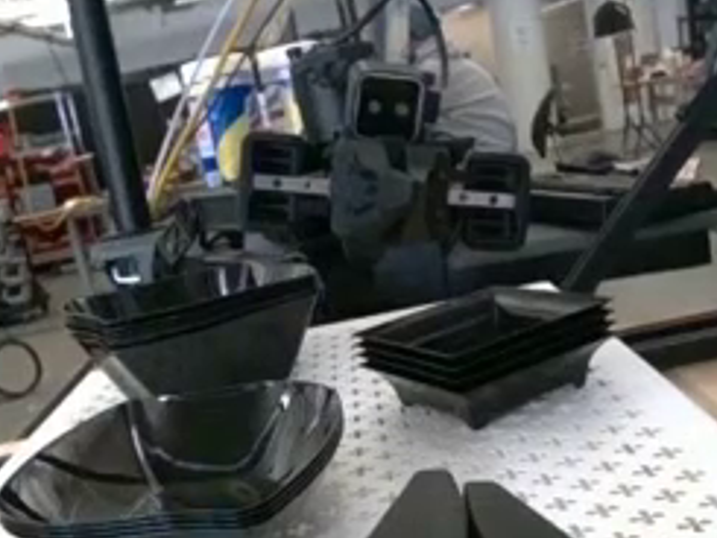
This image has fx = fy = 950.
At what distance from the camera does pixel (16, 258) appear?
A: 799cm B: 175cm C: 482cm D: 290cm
C
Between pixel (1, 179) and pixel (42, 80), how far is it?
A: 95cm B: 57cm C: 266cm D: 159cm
B
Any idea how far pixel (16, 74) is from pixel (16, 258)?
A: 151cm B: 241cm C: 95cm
C
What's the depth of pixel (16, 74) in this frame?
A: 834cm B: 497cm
B
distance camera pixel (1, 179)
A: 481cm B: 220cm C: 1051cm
A
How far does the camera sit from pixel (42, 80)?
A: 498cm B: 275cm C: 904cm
A
